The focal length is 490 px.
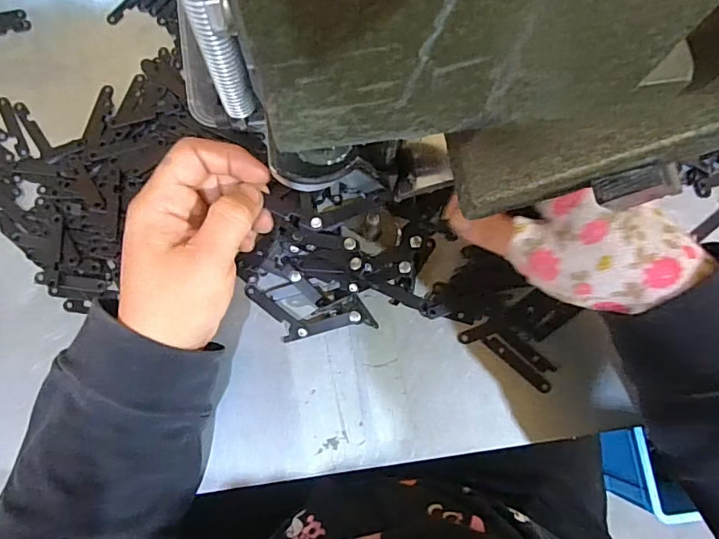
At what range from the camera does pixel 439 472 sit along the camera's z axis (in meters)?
0.46

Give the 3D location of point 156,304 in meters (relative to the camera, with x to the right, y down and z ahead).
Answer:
(-0.099, 0.017, 0.235)

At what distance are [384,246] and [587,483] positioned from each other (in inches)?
14.03

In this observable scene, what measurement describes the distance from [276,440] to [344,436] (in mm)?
45

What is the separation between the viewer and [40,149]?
0.35 metres

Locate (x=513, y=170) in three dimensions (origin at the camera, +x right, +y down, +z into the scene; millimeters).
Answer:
(54, -35, 173)

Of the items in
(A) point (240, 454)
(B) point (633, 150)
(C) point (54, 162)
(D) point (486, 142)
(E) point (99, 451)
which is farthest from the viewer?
(C) point (54, 162)

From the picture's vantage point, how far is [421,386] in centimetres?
32.6

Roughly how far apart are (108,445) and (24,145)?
241 millimetres

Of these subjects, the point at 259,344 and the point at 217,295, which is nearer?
the point at 217,295

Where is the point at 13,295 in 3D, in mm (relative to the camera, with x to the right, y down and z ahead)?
(-237, 18, 329)

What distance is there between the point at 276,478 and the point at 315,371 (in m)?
0.07

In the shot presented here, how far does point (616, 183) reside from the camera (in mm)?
155

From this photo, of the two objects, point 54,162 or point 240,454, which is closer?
point 240,454

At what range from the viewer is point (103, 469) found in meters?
0.24

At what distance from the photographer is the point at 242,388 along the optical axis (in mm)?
322

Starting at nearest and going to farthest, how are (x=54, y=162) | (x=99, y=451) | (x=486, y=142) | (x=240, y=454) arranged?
(x=486, y=142) < (x=99, y=451) < (x=240, y=454) < (x=54, y=162)

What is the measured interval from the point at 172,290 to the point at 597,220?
202 mm

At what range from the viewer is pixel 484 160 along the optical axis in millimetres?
182

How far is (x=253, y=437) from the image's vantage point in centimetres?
31.7

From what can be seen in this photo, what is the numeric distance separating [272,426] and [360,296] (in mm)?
103

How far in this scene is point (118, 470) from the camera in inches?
9.57

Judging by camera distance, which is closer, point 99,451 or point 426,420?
point 99,451
